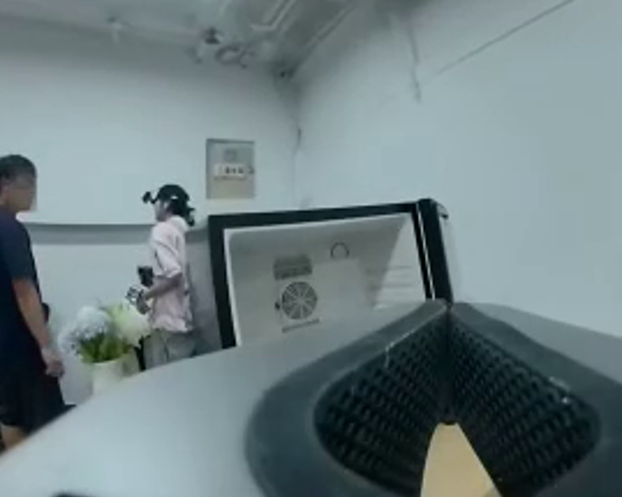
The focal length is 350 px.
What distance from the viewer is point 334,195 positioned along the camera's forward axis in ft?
9.936

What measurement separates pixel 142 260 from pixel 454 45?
292.6 cm

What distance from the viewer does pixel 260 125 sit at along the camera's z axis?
3448mm

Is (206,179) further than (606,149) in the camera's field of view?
Yes

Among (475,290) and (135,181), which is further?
(135,181)

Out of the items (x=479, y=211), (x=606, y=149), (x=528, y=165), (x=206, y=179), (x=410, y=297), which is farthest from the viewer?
(x=206, y=179)

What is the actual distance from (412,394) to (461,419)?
0.024 metres

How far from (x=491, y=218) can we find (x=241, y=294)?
146.0cm

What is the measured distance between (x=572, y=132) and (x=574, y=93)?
0.196 metres

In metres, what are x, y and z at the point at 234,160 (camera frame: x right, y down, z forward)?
(-0.733, -0.785, 3.348)

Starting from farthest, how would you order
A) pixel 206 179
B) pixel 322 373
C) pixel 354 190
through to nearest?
pixel 206 179 > pixel 354 190 > pixel 322 373

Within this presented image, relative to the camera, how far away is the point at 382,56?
2302 mm

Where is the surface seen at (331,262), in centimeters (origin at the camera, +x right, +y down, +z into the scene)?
(4.8, 3.3, 87.0)

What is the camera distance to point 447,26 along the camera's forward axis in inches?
68.91

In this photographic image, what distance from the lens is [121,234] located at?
301.5 cm

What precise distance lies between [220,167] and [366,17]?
6.136ft

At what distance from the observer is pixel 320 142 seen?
3154mm

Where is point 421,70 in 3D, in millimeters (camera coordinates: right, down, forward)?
(676, -1144, 1990)

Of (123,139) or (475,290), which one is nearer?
(475,290)

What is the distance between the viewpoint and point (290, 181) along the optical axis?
3571 millimetres

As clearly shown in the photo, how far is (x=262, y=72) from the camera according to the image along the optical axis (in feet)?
11.337

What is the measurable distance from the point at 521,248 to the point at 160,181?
2825mm

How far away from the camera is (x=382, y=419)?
0.298 ft
